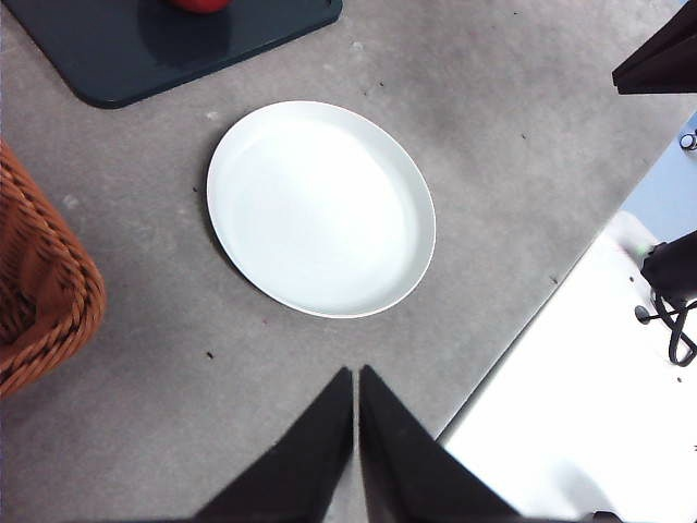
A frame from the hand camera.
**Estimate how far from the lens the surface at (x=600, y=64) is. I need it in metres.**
0.645 metres

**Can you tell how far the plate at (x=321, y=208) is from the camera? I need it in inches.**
15.7 inches

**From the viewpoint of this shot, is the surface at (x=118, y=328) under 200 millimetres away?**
no

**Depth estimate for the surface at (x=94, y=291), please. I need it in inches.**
10.1 inches

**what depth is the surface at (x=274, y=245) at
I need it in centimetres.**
37.1 centimetres

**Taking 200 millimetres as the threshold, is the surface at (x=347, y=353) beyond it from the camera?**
yes

